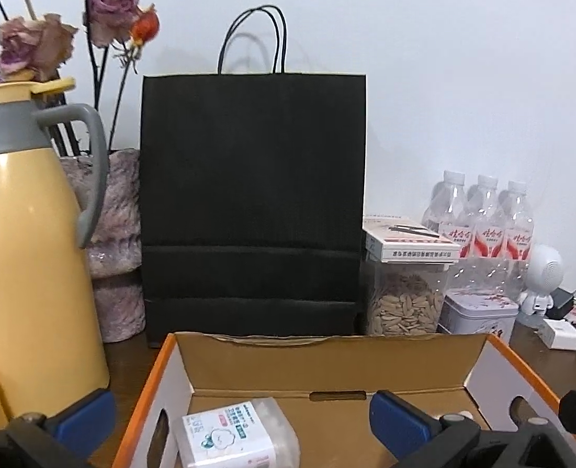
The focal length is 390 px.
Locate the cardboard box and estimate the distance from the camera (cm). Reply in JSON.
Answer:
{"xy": [500, 368], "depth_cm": 32.4}

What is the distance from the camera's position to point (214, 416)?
0.26m

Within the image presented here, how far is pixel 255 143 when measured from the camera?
41.4cm

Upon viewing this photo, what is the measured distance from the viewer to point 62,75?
465 millimetres

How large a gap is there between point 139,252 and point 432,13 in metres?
0.54

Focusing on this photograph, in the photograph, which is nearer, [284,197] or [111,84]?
[284,197]

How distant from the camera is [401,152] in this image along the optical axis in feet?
1.76

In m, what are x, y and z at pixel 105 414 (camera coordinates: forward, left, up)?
(0.111, 0.062, -0.060)

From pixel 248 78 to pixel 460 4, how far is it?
1.248 ft

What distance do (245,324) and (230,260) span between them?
3.10 inches

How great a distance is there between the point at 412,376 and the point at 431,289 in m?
0.13

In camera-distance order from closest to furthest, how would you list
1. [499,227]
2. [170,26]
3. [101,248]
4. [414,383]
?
[414,383] → [101,248] → [170,26] → [499,227]

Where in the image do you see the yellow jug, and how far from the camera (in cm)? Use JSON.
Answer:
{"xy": [21, 258], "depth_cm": 25.6}

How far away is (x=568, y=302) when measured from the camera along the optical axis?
0.55 m

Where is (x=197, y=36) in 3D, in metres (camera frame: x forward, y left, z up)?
(0.476, 0.114, 0.275)

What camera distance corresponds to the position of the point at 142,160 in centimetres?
40.6

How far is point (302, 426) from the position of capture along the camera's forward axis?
0.32 meters

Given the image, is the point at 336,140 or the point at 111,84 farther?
the point at 111,84

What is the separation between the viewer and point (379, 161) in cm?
53.6
